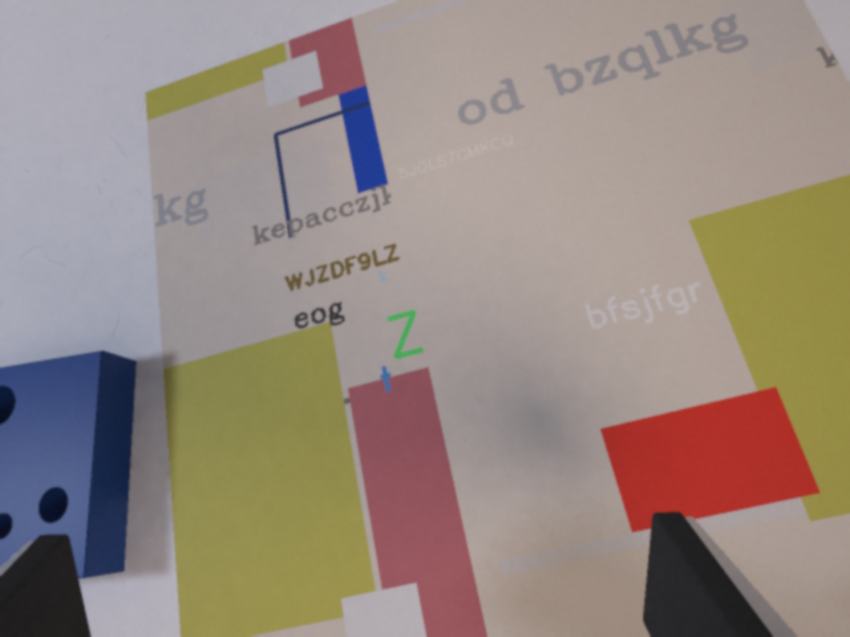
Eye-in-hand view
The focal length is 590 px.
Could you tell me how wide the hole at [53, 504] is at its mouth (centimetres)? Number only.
1.0

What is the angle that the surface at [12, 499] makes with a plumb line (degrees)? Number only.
90

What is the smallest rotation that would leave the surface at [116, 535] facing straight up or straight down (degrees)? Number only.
90

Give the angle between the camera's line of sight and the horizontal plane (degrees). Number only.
69

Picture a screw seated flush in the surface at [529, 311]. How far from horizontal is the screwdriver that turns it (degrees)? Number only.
90

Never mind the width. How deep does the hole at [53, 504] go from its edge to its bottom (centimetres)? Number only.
0.7

